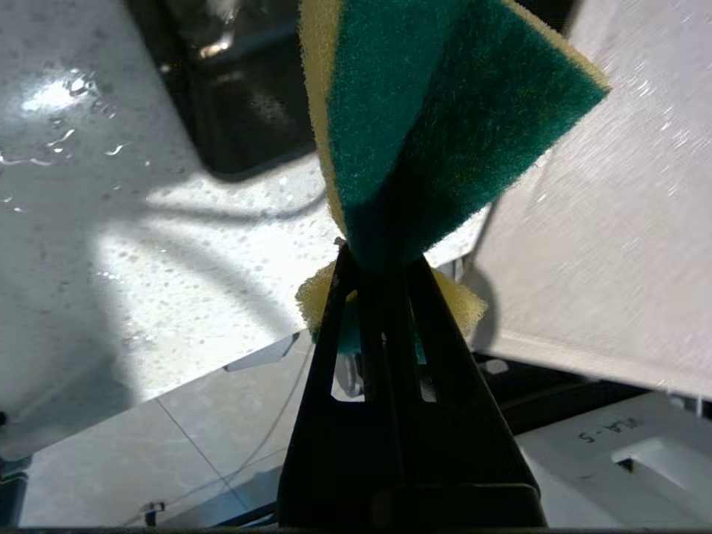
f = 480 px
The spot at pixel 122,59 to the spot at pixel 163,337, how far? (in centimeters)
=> Around 13.5 cm.
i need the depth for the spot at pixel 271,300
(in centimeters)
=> Around 26.2 cm.
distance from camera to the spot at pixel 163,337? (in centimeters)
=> Around 24.9 cm.
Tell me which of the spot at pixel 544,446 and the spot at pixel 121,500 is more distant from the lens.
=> The spot at pixel 121,500.
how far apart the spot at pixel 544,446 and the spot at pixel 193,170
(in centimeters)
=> Around 33.2 cm.
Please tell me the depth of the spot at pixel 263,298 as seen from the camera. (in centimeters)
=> Around 26.0 cm.
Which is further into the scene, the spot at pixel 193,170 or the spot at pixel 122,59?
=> The spot at pixel 193,170.
